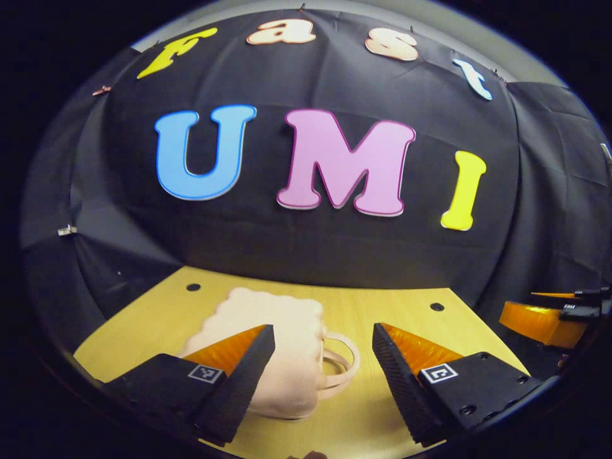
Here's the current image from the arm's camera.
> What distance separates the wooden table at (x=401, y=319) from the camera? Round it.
53 centimeters
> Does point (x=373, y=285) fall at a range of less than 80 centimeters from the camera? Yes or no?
yes
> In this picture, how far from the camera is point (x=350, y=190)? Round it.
53 centimeters
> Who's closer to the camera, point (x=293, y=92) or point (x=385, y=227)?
point (x=293, y=92)
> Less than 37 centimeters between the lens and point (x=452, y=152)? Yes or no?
no
